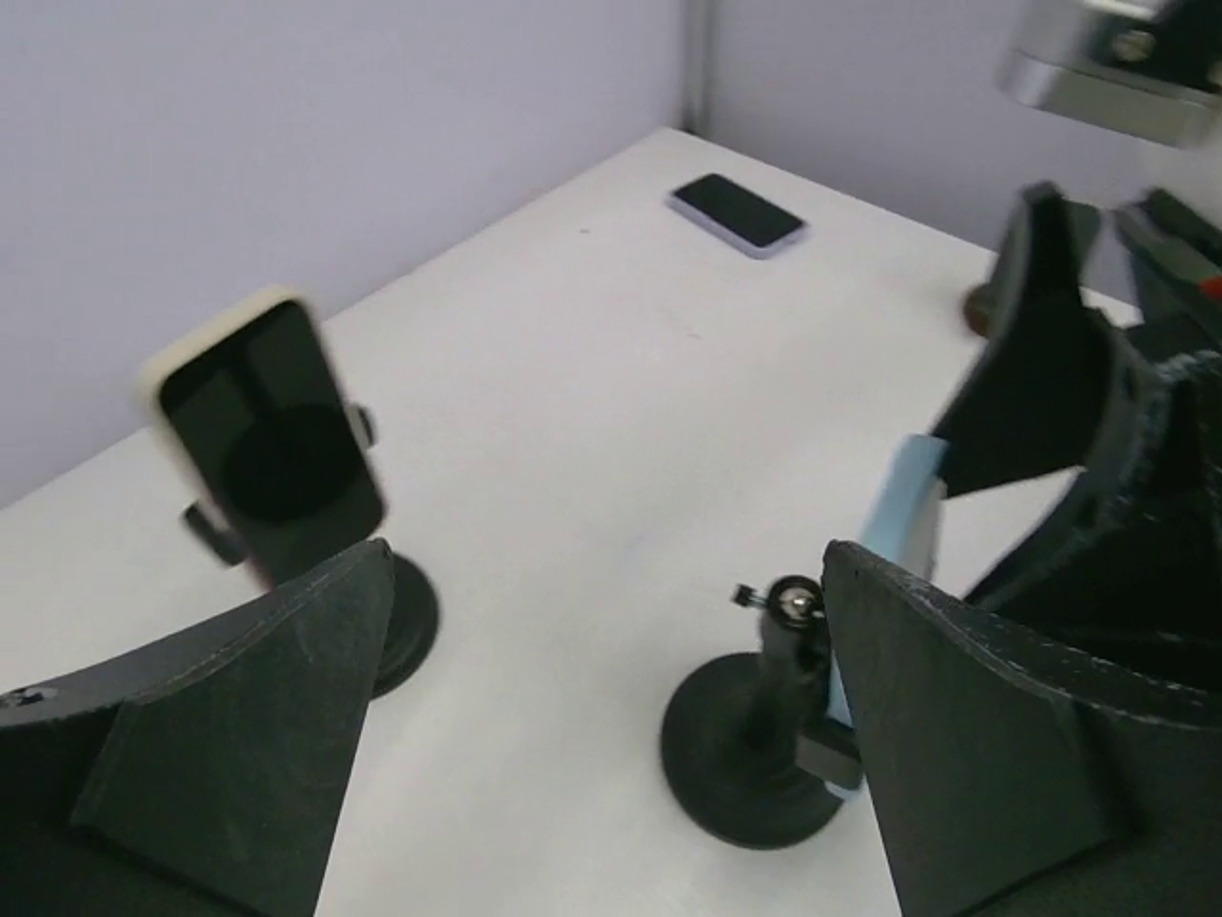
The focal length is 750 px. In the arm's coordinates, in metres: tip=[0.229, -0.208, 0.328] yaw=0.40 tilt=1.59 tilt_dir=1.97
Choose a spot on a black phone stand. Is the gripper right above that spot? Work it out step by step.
Black phone stand: at (413, 629)
Where the gripper would land: (644, 897)
Gap right in the image ≈ -0.147 m
Gap up in the image ≈ 0.153 m
Image right, in the arm's axes = (cos(yaw), sin(yaw)) = (cos(0.40), sin(0.40)) = (0.921, 0.389)
Image up, in the arm's axes = (-sin(yaw), cos(yaw)) = (-0.389, 0.921)
Move = gap right · image right + gap up · image up = -0.147 · (0.921, 0.389) + 0.153 · (-0.389, 0.921) = (-0.195, 0.084) m
New position = tip + move = (0.229, -0.208) + (-0.195, 0.084) = (0.034, -0.124) m
Length of the move = √((-0.195)² + 0.084²) = 0.212 m
Lined up (within 0.02 m)? 0.212 ≥ 0.02, so no
